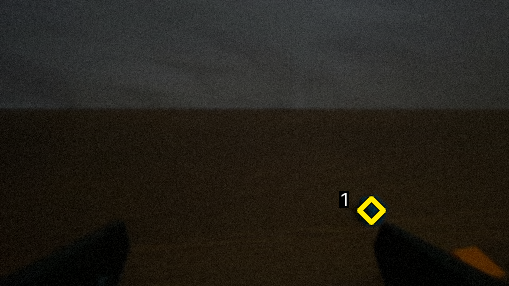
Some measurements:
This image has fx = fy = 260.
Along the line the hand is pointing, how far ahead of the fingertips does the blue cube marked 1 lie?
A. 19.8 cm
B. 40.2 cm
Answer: A
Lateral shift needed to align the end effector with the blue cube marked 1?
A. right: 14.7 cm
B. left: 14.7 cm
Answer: A
